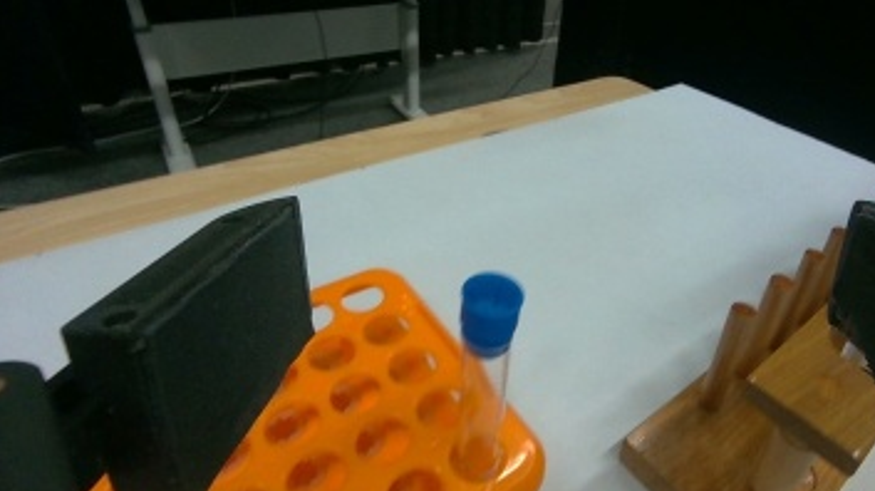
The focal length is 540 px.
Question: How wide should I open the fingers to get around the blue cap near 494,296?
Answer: 1.4 centimeters.

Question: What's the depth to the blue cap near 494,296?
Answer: 13.9 centimeters.

